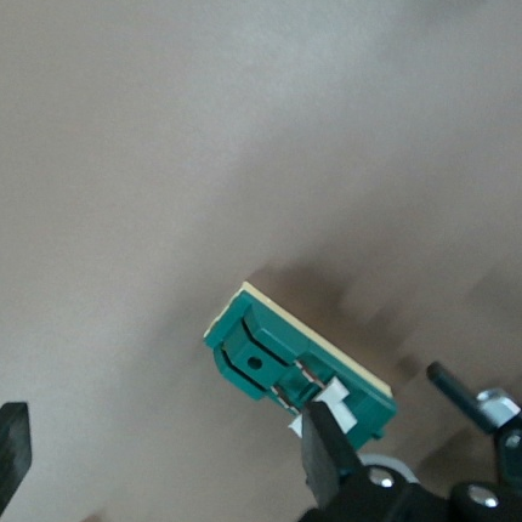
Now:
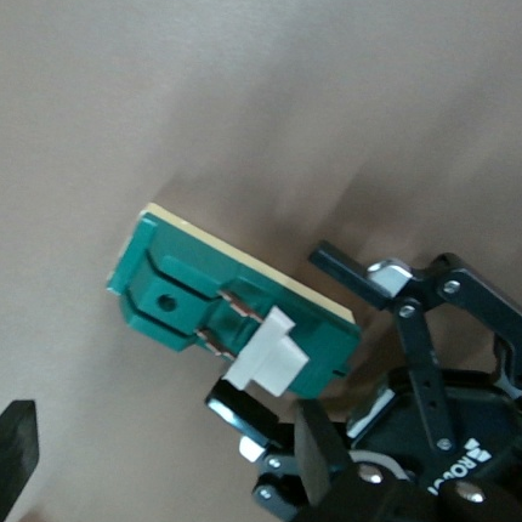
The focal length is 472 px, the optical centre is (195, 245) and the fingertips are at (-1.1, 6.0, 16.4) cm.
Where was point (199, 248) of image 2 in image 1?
[283, 325]
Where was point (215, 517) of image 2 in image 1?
out of view
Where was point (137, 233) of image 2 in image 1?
[234, 304]
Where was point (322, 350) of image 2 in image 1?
[366, 416]
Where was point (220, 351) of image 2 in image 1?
[288, 405]
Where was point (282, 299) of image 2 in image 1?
[339, 372]
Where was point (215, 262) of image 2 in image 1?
[294, 337]
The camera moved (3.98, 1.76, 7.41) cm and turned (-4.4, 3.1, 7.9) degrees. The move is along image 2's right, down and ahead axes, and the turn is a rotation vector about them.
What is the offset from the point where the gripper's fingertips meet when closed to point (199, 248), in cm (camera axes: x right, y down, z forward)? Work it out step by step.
Match in image 1: (283, 325)
Lens distortion: small
With the camera's turn undone = (283, 325) rotated by (4.4, -3.1, -7.9) degrees = (264, 277)
Parallax in x = 264 - 199 = 65 px
Pixels from centre = 264 - 195 = 69 px
Depth = (focal length * move right - pixels from centre * move ahead) / parallax = (472 * 3.98 - 69 * 7.41) / 65 = (1878.56 - 511.29) / 65 = 1367.27 / 65 = 21.0 cm
Right of the camera = (x - centre x) * depth / focal length = (199 - 195) * 21.0 / 472 = 0.2 cm
Down from the camera = (y - centre y) * depth / focal length = (248 - 245) * 21.0 / 472 = 0.1 cm
Offset = (right, down, depth) - fingertips = (0.2, 0.1, 21.0) - (-1.1, 6.0, 16.4) = (1.3, -5.9, 4.6) cm
Is that point where the fingertips would close? no
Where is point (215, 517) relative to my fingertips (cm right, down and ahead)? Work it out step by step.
Match in image 1: out of view, so can't triangulate
Depth ≈ 30.1 cm
Right of the camera ≈ 1.3 cm
Down from the camera ≈ 17.6 cm
Offset = (right, down, depth) - fingertips = (1.3, 17.6, 30.1) - (-1.1, 6.0, 16.4) = (2.4, 11.6, 13.7) cm
Is that point where the fingertips would close? no
